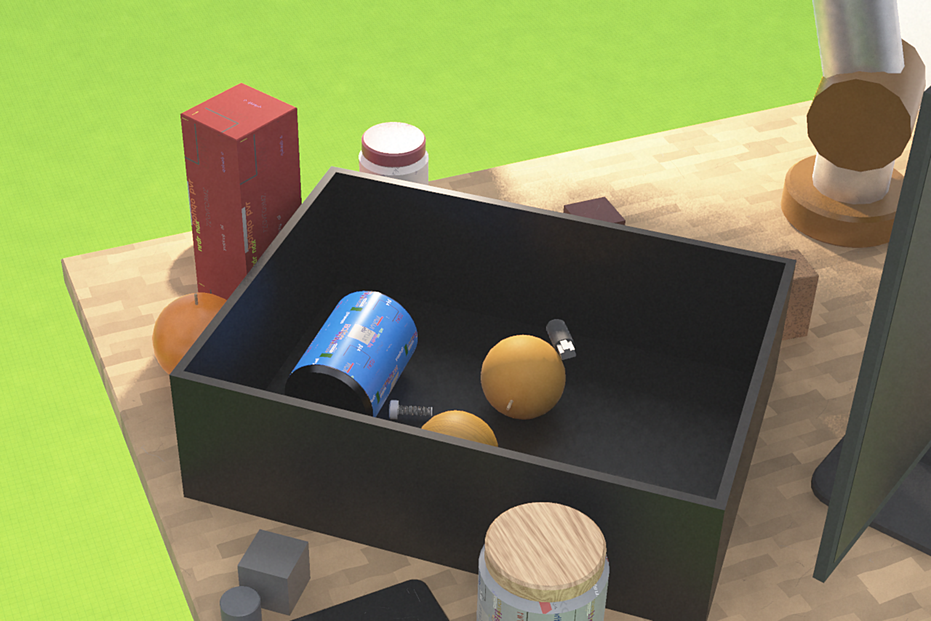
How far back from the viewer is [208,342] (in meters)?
1.136

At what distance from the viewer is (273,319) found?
4.109 feet

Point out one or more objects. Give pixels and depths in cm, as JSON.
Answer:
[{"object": "jar", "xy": [542, 566], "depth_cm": 97.2}, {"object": "cube", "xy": [276, 570], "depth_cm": 106.4}]

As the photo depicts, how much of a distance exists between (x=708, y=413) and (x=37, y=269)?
183.4 centimetres

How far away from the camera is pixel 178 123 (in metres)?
3.227

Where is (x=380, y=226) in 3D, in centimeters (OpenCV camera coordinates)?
(-7.3, -7.3, 133.9)

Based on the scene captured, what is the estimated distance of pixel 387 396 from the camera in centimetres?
122.8

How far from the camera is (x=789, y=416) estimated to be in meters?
1.263

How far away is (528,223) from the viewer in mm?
1287

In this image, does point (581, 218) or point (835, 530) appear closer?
point (835, 530)

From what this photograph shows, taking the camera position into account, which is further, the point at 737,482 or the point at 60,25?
the point at 60,25

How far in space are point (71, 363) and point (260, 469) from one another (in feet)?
5.099

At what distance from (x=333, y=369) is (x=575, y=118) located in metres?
2.178

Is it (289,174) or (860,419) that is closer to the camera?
(860,419)

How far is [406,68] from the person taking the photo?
3442mm

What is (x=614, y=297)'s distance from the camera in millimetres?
1301

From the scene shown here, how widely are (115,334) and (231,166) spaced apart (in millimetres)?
198

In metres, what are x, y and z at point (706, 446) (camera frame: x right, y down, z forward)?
(0.191, 0.108, 1.227)
